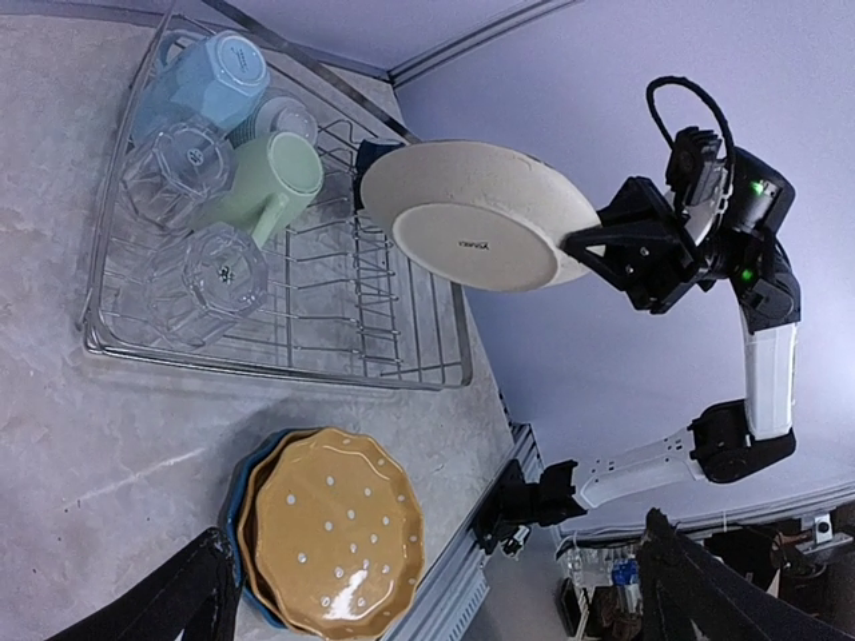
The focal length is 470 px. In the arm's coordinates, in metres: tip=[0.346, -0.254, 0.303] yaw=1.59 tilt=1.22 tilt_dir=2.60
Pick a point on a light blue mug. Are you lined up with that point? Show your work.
Light blue mug: pixel (215, 80)
Going straight down, the gripper lands at: (77, 510)
Gap right in the picture: about -0.030 m (measured in the arm's xy plane; from this camera angle, the point appears right of the landing spot)
Gap up in the picture: about 0.276 m
Picture right, in the arm's axes = (cos(yaw), sin(yaw)) = (cos(1.59), sin(1.59)) = (-0.019, 1.000)
Picture up, in the arm's axes = (-sin(yaw), cos(yaw)) = (-1.000, -0.019)
Move = gap right * picture right + gap up * picture up = -0.030 * (-0.019, 1.000) + 0.276 * (-1.000, -0.019) = (-0.275, -0.035) m
Goal = tip + move = (0.346, -0.254) + (-0.275, -0.035) = (0.071, -0.289) m
Distance to move = sqrt((-0.275)^2 + (-0.035)^2) = 0.277 m
Lined up (within 0.02 m)? 0.277 >= 0.02, so no
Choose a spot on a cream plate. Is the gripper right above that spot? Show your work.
Cream plate: pixel (339, 548)
Going straight down, the gripper lands at: (77, 510)
Gap right in the picture: about 0.219 m
Gap up in the picture: about -0.004 m
Picture right, in the arm's axes = (cos(yaw), sin(yaw)) = (cos(1.59), sin(1.59)) = (-0.019, 1.000)
Picture up, in the arm's axes = (-sin(yaw), cos(yaw)) = (-1.000, -0.019)
Move = gap right * picture right + gap up * picture up = 0.219 * (-0.019, 1.000) + (-0.004) * (-1.000, -0.019) = (0.000, 0.219) m
Goal = tip + move = (0.346, -0.254) + (0.000, 0.219) = (0.346, -0.035) m
Distance to move = sqrt(0.000^2 + 0.219^2) = 0.219 m
Lined up (within 0.02 m)? 0.219 >= 0.02, so no
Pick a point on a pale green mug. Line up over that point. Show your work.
Pale green mug: pixel (277, 183)
Going straight down, the gripper lands at: (77, 510)
Gap right in the picture: about 0.049 m
Gap up in the picture: about 0.235 m
Picture right, in the arm's axes = (cos(yaw), sin(yaw)) = (cos(1.59), sin(1.59)) = (-0.019, 1.000)
Picture up, in the arm's axes = (-sin(yaw), cos(yaw)) = (-1.000, -0.019)
Move = gap right * picture right + gap up * picture up = 0.049 * (-0.019, 1.000) + 0.235 * (-1.000, -0.019) = (-0.236, 0.045) m
Goal = tip + move = (0.346, -0.254) + (-0.236, 0.045) = (0.110, -0.209) m
Distance to move = sqrt((-0.236)^2 + 0.045^2) = 0.240 m
Lined up already (within 0.02 m)? 0.240 >= 0.02, so no
